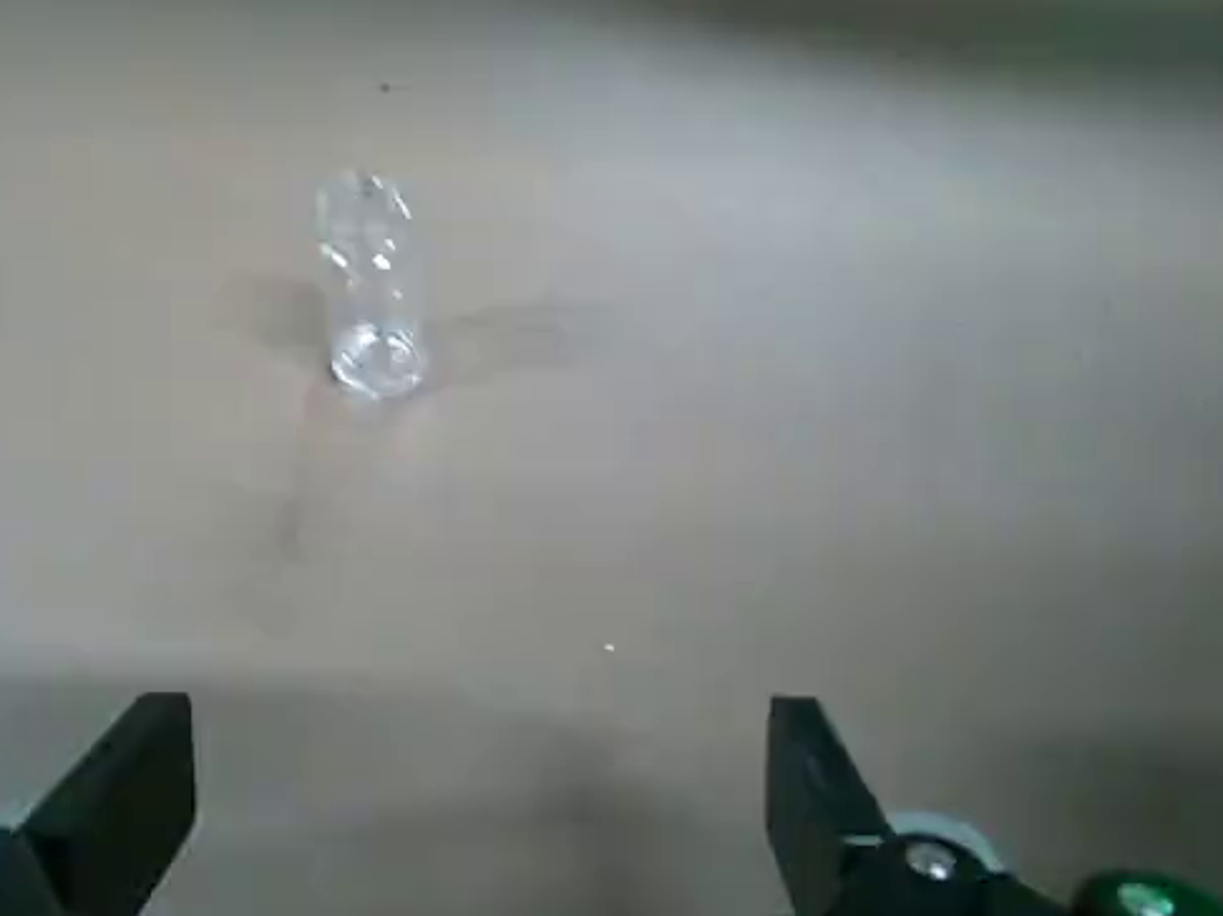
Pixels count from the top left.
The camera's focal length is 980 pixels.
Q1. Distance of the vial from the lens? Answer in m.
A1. 0.346 metres

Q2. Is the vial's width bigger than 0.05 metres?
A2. no

